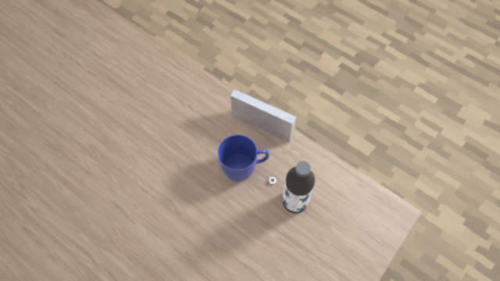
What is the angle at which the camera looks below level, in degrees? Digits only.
62
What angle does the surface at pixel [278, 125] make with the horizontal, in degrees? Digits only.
90
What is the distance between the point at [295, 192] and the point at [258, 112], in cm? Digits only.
24.8
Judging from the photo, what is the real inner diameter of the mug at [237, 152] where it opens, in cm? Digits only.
9.0
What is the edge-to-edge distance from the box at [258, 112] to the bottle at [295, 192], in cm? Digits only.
12.7
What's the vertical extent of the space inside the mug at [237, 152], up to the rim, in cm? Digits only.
8.6
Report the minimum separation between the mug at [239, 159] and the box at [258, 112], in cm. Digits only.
7.5
